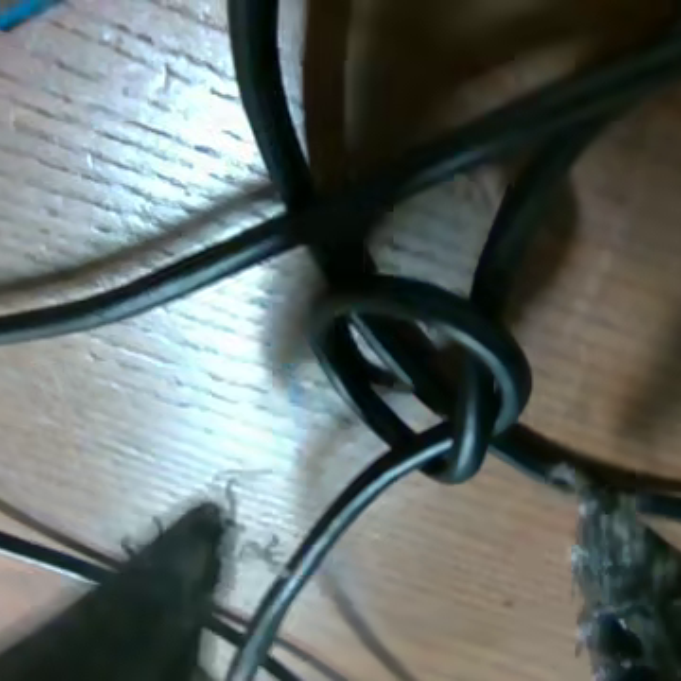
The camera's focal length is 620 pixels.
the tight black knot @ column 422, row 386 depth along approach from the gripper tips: 13 millimetres
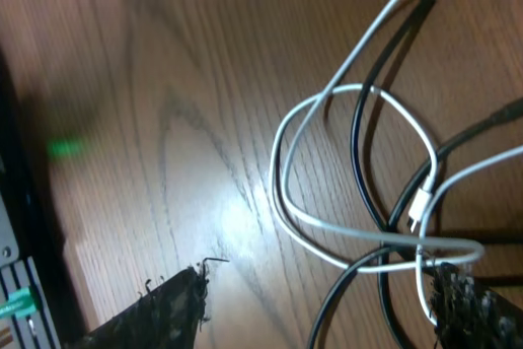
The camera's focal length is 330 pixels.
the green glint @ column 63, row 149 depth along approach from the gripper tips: 196 millimetres
